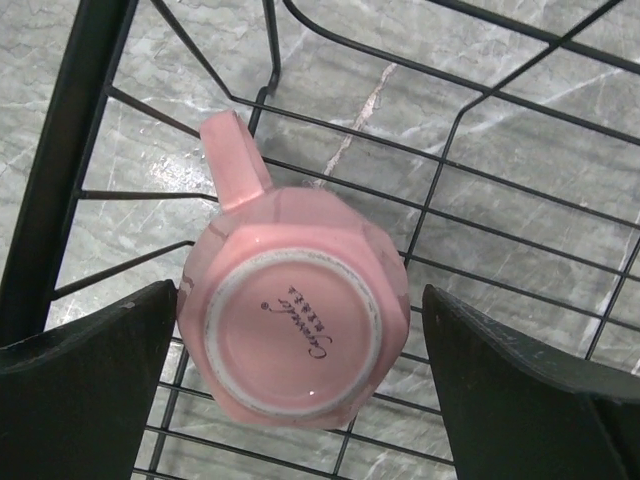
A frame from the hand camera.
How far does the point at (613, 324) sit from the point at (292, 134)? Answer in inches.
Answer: 8.8
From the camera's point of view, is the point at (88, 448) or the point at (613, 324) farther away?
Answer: point at (613, 324)
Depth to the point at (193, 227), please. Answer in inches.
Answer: 9.7
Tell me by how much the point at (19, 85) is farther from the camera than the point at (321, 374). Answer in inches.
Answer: 4.5
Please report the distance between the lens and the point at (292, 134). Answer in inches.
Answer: 9.6
